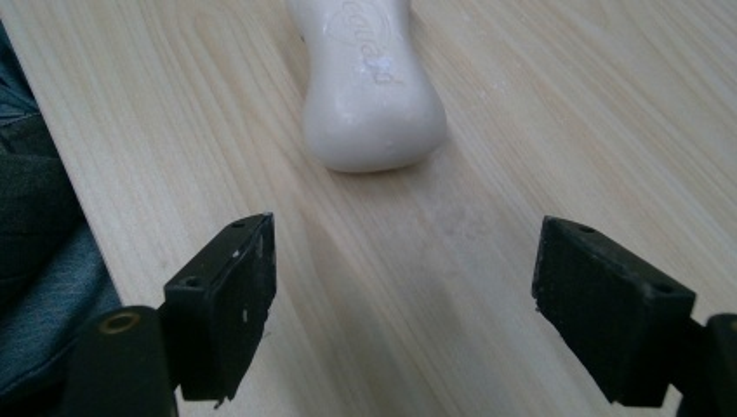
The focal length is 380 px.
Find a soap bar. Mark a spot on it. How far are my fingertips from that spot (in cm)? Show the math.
Where the fingertips would meet: pixel (397, 230), depth ≈ 11.2 cm
Soap bar: pixel (369, 82), depth ≈ 12.5 cm
Ahead = object depth - fingertip depth = 12.5 - 11.2 = 1.3 cm
Right of the fingertips ≈ -0.8 cm
Down from the fingertips ≈ -4.8 cm
Straight-line distance = √(ahead² + right² + down²) = √(1.3² + (-0.8)² + (-4.8)²) = 5.0 cm
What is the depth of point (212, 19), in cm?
16.5
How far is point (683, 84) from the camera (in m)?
0.174
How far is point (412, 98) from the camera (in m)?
0.125
